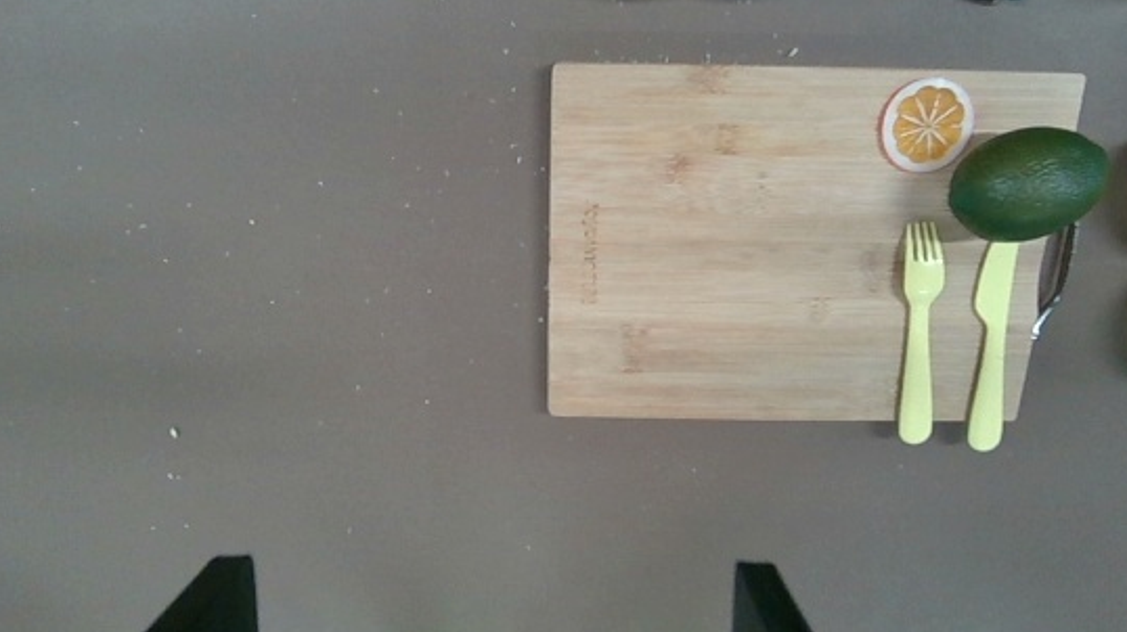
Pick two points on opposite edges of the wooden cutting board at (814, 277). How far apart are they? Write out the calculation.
Real size ≈ 23.5 cm
Endpoints: (812, 420), (818, 70)
Size in pixels = √((818 − 812)² + (420 − 70)²) = 350 px
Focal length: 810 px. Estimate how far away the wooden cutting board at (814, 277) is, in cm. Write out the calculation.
Depth = focal length × real size / size in pixels = 810 × 23.5 / 350 = 54.4 cm
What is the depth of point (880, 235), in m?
0.521
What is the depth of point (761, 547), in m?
0.611
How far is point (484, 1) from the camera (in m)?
0.497
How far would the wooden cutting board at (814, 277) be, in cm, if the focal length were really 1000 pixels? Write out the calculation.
Depth = focal length × real size / size in pixels = 1000 × 23.5 / 350 = 67.1 cm
